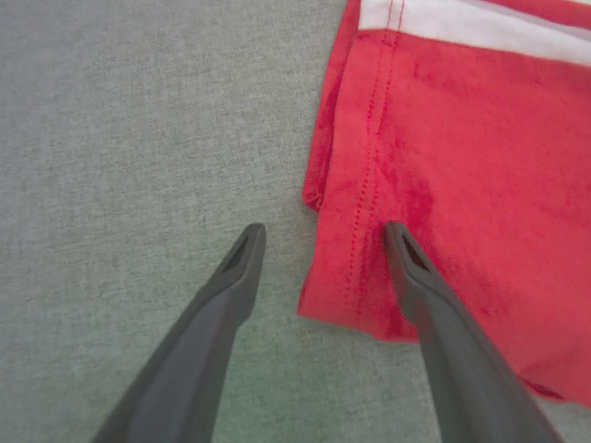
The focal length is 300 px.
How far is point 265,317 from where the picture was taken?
0.336ft

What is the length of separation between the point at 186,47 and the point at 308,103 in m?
0.06

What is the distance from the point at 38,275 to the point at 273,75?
0.11 metres

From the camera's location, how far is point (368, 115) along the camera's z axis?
112 millimetres

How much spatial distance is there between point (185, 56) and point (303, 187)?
73 mm

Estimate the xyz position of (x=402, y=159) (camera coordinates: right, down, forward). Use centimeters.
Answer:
(4.0, -2.3, 11.0)

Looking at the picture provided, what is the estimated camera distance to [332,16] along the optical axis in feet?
0.41

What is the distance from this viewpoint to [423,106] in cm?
11.5

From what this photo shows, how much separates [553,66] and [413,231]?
96 millimetres

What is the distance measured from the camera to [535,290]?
98 millimetres

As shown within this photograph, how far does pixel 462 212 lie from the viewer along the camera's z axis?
0.346 ft

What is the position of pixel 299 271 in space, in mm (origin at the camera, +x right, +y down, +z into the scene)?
(1, 17, 105)

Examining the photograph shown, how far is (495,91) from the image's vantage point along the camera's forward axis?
11.7 centimetres

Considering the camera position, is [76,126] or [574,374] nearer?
[574,374]

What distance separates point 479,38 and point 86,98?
0.529 ft

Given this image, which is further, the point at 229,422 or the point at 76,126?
the point at 76,126

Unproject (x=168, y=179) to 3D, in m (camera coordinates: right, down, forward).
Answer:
(-0.046, -0.015, 0.112)

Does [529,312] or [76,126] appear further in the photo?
[76,126]

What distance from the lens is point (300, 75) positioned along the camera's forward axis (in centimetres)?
12.1

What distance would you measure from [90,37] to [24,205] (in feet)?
0.24

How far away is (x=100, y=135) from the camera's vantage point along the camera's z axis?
0.384 ft
